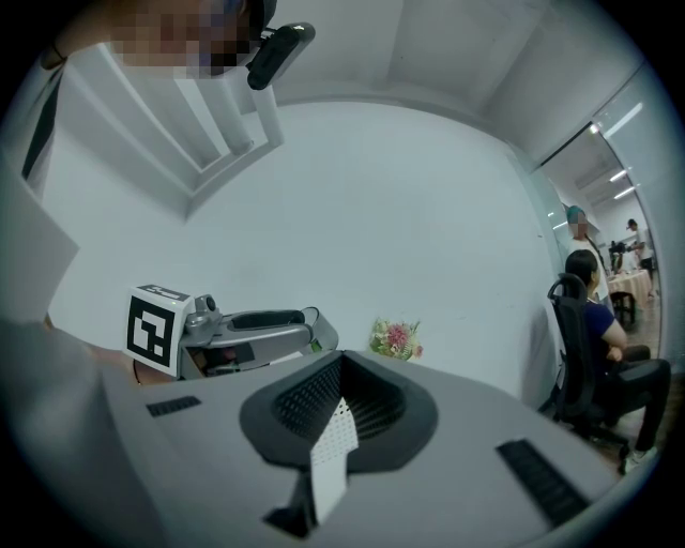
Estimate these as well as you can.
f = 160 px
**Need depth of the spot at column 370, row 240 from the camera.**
61.4 centimetres

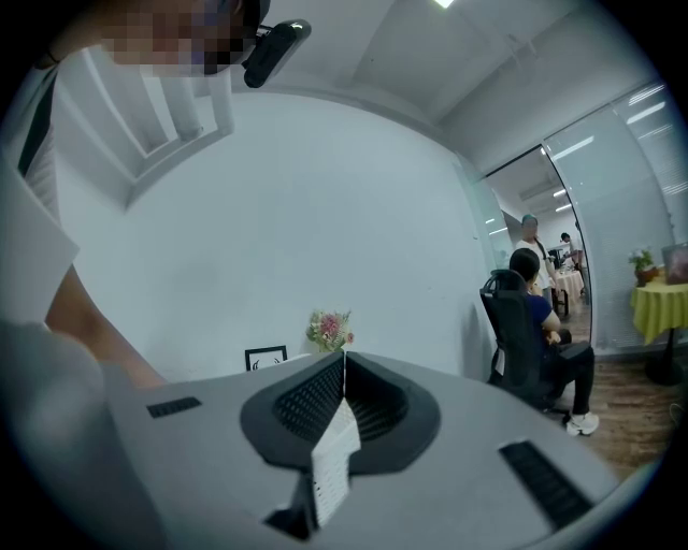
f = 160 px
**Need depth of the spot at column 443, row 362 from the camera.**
80.4 centimetres

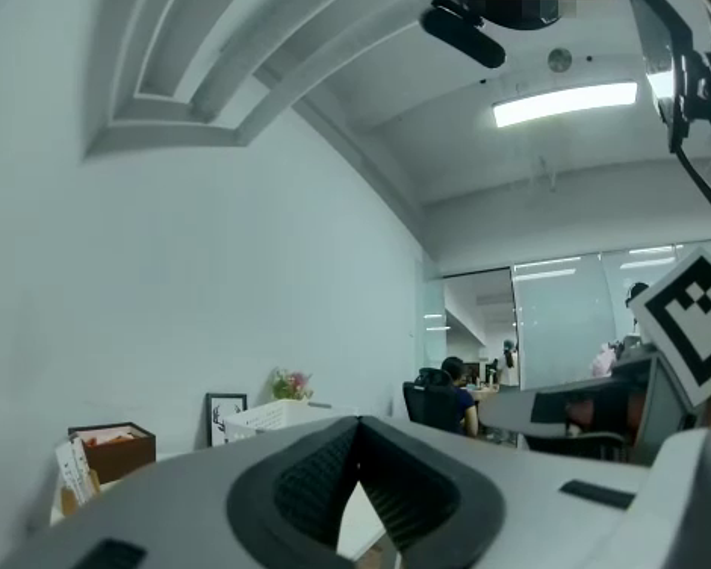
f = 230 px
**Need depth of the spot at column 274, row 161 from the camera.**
102.5 centimetres

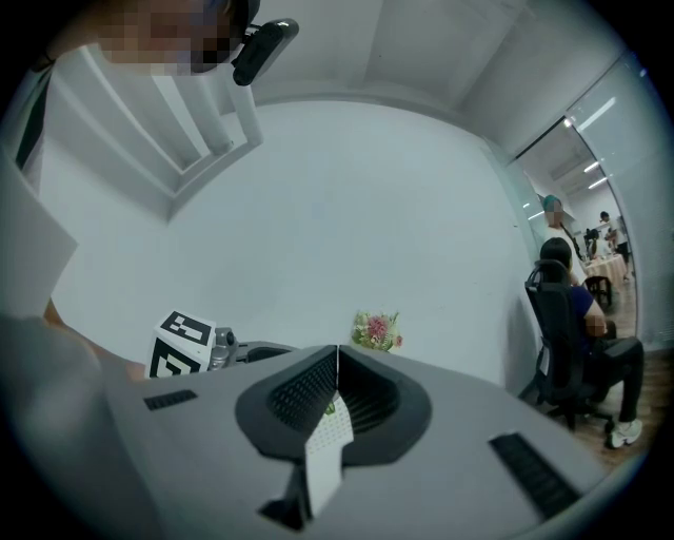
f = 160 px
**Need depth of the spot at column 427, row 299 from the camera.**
61.0 centimetres

